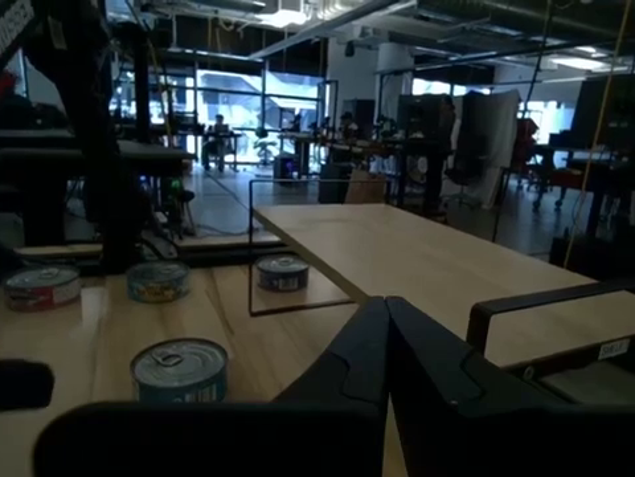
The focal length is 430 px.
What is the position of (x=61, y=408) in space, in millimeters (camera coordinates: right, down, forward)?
(-221, 147, 379)

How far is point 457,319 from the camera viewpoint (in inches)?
9.64

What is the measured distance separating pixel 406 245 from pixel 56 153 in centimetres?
103.9

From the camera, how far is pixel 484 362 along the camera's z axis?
0.069m

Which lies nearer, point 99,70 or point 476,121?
point 99,70

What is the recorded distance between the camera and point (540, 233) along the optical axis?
9.937 feet

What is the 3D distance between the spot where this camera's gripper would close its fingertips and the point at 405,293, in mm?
177

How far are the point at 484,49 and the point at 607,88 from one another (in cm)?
177.4

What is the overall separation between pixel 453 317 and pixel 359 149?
351.5 centimetres

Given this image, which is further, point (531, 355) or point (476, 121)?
point (476, 121)

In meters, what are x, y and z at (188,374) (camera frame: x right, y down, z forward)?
(-0.113, 0.120, 0.383)

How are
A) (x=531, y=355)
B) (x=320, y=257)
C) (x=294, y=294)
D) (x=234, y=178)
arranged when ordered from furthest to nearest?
(x=234, y=178) > (x=294, y=294) > (x=320, y=257) > (x=531, y=355)

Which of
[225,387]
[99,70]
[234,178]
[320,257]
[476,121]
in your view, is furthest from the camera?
[234,178]

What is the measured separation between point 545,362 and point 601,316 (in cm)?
8.0

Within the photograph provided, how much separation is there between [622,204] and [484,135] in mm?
1021

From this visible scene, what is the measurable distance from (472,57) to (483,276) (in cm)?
430.1

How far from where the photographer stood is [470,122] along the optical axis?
3054 mm

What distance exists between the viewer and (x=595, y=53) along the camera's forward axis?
3757 mm

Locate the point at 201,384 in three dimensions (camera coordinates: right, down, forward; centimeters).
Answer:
(-10.0, 12.8, 37.8)

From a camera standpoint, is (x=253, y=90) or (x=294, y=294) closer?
(x=294, y=294)

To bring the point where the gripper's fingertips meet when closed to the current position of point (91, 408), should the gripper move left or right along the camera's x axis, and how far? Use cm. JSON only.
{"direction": "left", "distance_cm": 3.5}

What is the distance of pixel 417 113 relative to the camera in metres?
3.125

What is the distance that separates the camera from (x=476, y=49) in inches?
162.25

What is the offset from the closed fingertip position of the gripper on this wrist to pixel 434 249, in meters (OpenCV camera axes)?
(0.091, -0.009, 0.281)

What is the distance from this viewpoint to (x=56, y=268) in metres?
0.622

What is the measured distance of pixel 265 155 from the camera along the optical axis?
4.035m

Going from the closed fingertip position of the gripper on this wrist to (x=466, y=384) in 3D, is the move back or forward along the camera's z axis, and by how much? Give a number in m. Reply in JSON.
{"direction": "back", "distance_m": 0.047}
